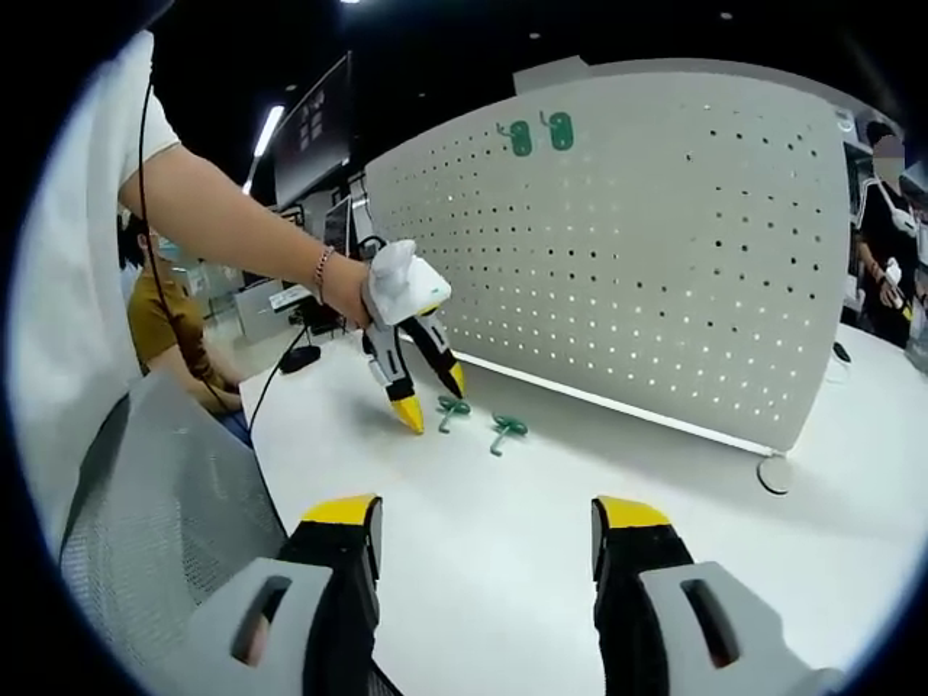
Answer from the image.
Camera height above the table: 9in
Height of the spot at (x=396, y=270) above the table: 7in
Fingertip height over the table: 5in
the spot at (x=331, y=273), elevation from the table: 8in
